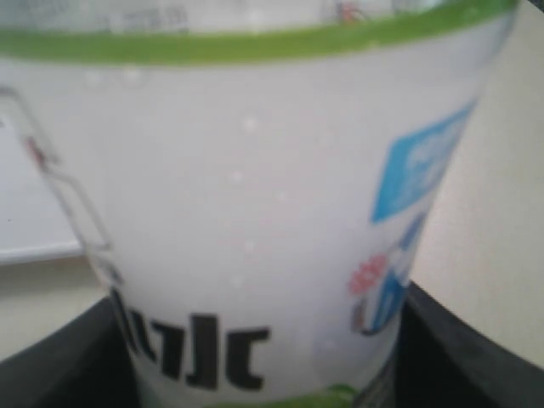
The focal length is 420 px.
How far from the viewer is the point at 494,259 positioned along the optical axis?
7.77 inches

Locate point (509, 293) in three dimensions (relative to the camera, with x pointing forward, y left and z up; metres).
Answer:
(0.181, -0.103, -0.047)

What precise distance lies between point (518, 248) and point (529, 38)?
0.326 metres

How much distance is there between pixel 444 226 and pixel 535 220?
0.150 ft

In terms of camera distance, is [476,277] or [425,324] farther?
[476,277]

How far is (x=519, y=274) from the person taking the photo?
0.622ft

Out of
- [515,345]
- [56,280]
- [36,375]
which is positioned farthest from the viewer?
[56,280]

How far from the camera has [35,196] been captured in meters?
0.261

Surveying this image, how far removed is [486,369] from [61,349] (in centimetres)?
6.7

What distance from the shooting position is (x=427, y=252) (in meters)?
0.203

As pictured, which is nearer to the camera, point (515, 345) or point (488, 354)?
point (488, 354)

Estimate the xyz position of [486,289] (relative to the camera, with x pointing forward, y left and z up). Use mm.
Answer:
(184, -94, -45)

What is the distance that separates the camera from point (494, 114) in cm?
30.9

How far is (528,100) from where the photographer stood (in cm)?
32.2

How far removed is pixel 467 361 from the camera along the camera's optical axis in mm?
66

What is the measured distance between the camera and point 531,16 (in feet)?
1.606

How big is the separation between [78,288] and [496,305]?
18.7 cm

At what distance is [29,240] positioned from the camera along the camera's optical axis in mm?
227

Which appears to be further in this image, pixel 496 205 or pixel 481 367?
pixel 496 205

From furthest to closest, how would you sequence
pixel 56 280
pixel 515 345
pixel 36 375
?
1. pixel 56 280
2. pixel 515 345
3. pixel 36 375

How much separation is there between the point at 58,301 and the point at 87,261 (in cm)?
2.5

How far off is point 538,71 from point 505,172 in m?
0.170

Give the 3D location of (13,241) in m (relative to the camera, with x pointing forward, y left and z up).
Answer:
(0.227, 0.138, -0.030)
